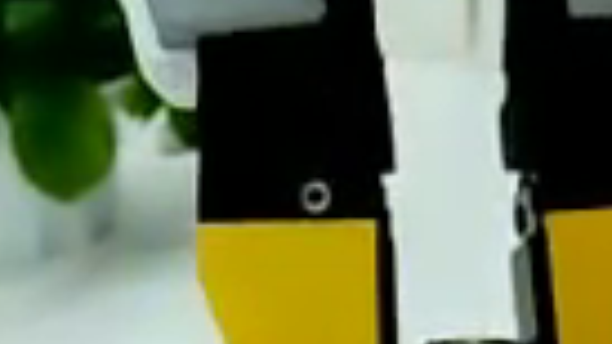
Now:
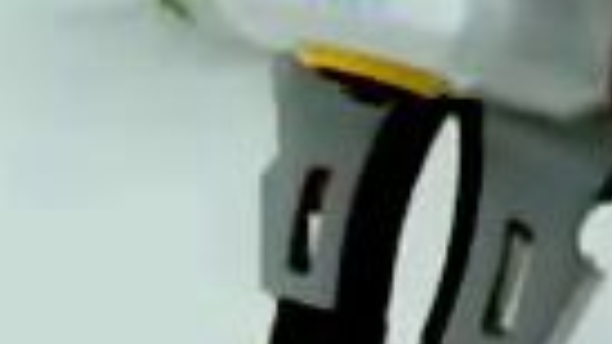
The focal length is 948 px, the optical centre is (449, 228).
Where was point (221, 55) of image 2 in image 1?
out of view
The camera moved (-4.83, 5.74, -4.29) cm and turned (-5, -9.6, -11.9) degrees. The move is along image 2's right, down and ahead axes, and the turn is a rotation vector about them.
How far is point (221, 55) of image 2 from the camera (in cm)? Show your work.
In image 1: out of view, so can't triangulate
Depth: about 73.1 cm
